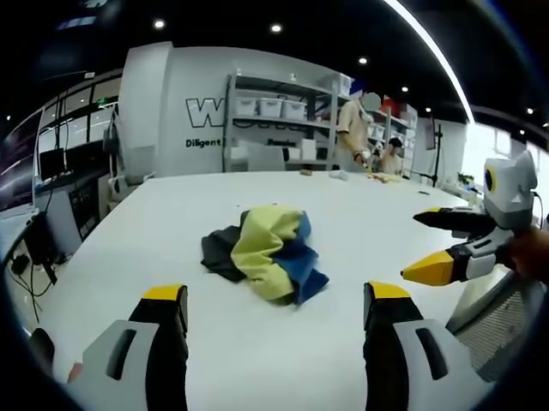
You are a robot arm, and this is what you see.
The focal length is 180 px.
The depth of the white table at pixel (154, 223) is 42.2 cm.
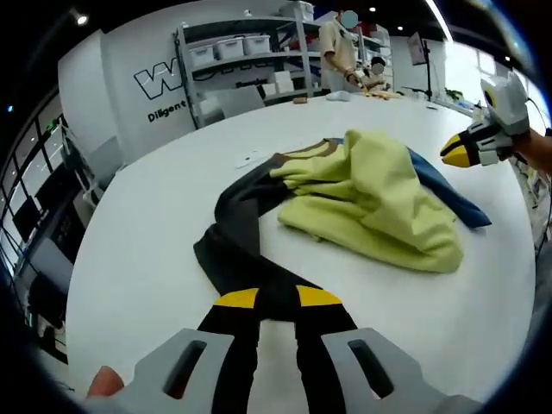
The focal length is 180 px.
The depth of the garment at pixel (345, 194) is 19.4 cm.
